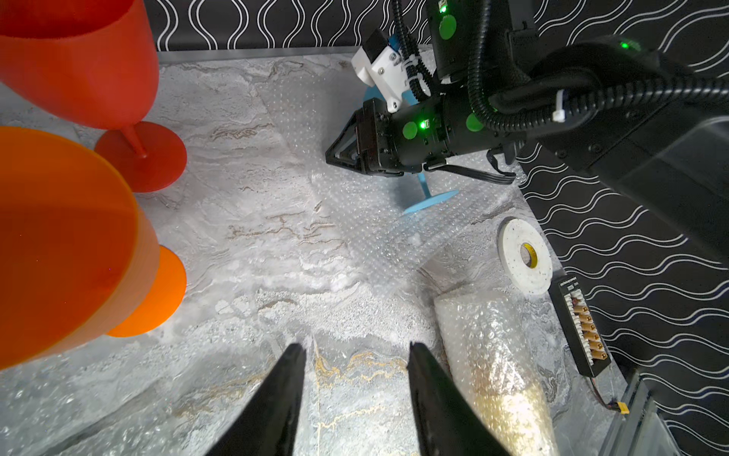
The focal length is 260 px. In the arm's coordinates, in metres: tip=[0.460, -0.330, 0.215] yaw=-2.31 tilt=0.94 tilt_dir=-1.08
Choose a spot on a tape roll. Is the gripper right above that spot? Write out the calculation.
Tape roll: at (530, 276)
Where the gripper would land: (279, 343)
Offset right in the picture ≈ 0.399 m
Offset up in the picture ≈ 0.089 m
Picture right, in the arm's axes = (cos(yaw), sin(yaw)) = (cos(-2.31), sin(-2.31)) = (-0.674, -0.739)
Picture up, in the arm's axes = (-sin(yaw), cos(yaw)) = (0.739, -0.674)
Move = offset right * picture right + offset up * picture up = 0.399 * (-0.674, -0.739) + 0.089 * (0.739, -0.674) = (-0.203, -0.355) m
New position = tip + move = (0.460, -0.330) + (-0.203, -0.355) = (0.257, -0.685) m
Length of the move = sqrt((-0.203)^2 + (-0.355)^2) = 0.409 m
Lined up (within 0.02 m)? 0.409 >= 0.02, so no
